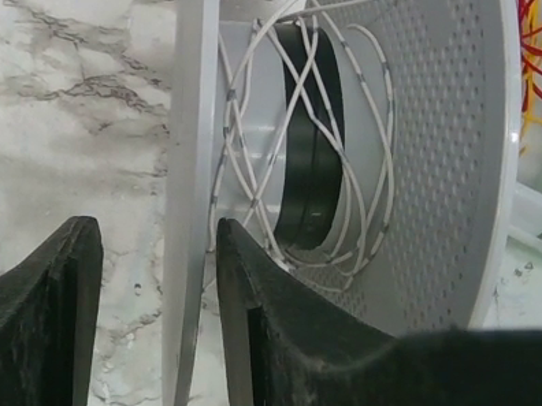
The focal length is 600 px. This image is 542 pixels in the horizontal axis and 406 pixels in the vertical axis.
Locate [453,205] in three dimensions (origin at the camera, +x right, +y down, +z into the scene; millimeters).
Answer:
(42, 0, 149)

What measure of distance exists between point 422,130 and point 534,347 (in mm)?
131

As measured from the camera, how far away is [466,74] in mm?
144

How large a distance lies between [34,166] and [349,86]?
7.19 inches

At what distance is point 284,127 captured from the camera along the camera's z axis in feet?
0.612

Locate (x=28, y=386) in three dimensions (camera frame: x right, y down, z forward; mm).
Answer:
(-33, 25, 80)

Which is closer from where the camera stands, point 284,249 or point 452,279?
point 452,279

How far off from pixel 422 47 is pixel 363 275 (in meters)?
0.069

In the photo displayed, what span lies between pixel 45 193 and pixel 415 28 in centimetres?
21.0

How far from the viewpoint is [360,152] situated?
0.185 m

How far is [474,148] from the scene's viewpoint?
141 millimetres

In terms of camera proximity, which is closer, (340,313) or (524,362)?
(524,362)

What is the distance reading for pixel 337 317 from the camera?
0.290 ft

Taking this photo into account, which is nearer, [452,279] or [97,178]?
[452,279]

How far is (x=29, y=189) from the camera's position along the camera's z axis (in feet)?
0.974

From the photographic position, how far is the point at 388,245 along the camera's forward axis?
0.176 metres

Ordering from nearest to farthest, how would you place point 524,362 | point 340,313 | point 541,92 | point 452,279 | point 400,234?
1. point 524,362
2. point 340,313
3. point 452,279
4. point 400,234
5. point 541,92

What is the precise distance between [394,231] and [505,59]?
0.059m

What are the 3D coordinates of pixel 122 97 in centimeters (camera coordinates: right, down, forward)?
(-7.9, -5.6, 30.5)

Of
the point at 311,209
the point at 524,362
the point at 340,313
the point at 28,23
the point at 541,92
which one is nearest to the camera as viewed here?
the point at 524,362

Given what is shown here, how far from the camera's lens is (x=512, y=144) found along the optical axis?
131mm

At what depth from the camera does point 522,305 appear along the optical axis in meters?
0.353

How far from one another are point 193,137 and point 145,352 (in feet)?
0.696
